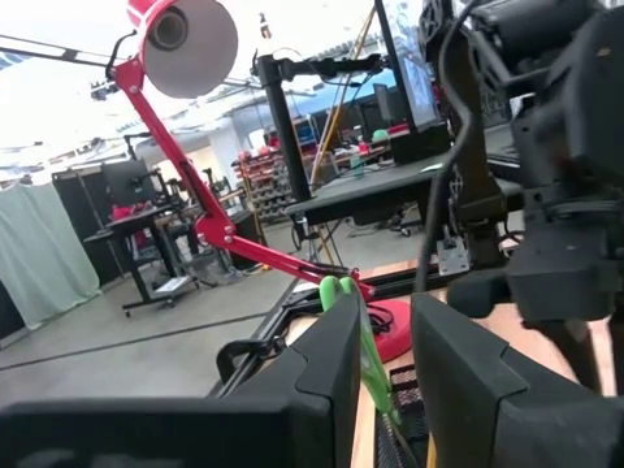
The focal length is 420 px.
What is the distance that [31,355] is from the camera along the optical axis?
4.183 metres

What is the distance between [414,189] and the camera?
3.277 feet

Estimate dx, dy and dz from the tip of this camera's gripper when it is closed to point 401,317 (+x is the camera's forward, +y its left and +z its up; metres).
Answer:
(0.460, -0.103, -0.095)

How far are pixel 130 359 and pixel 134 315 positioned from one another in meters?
1.216

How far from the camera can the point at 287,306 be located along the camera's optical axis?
79.3 cm

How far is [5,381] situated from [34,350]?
673mm

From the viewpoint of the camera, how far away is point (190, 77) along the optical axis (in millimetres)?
528

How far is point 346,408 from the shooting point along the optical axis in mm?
68

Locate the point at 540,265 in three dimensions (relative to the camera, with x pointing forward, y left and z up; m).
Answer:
(0.218, -0.124, -0.017)

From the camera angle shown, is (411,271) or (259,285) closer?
(411,271)

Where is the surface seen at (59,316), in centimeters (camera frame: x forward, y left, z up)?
(492.9, 282.5, -92.8)

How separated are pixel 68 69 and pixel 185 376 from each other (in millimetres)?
3973

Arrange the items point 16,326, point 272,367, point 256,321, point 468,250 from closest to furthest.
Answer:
point 272,367, point 468,250, point 256,321, point 16,326

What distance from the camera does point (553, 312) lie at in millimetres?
214

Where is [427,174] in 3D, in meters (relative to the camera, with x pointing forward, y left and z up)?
(0.979, -0.273, 0.140)

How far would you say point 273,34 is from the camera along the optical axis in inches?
176.01

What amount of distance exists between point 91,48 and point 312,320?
4.930 meters

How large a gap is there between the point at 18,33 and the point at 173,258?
2474 mm

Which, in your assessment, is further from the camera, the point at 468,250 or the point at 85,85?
the point at 85,85

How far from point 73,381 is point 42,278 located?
6.549 ft

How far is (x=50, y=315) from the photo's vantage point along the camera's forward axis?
4762 millimetres

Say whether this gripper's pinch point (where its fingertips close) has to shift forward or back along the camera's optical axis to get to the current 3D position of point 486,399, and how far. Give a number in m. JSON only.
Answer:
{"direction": "back", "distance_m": 0.051}

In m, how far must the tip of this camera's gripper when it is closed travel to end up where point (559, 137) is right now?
0.165

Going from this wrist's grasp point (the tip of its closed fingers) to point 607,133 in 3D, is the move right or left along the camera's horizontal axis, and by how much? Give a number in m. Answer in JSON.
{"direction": "right", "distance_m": 0.108}

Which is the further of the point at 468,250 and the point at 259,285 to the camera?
the point at 259,285

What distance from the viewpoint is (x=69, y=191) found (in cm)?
498.9

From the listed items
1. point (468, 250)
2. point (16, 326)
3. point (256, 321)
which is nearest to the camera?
point (468, 250)
